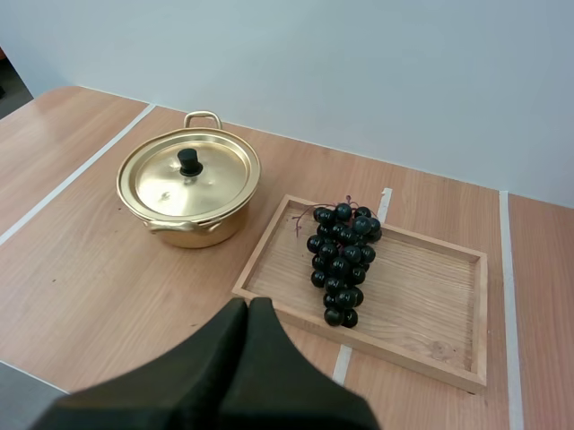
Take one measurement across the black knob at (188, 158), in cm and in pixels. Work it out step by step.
Real size ≈ 3.4 cm
Edge pixels: (187, 148), (192, 177)
Apparent size = √((192 - 187)² + (177 - 148)²) = 29 px
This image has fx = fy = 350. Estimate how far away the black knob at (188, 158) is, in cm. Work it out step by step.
Distance = focal length · real size / apparent size = 350 · 3.4 / 29 = 41.0 cm
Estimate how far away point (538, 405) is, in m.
0.329
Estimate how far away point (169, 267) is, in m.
0.422
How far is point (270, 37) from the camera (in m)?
0.474
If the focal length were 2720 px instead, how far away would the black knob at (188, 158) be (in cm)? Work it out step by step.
Distance = focal length · real size / apparent size = 2720 · 3.4 / 29 = 318.9 cm
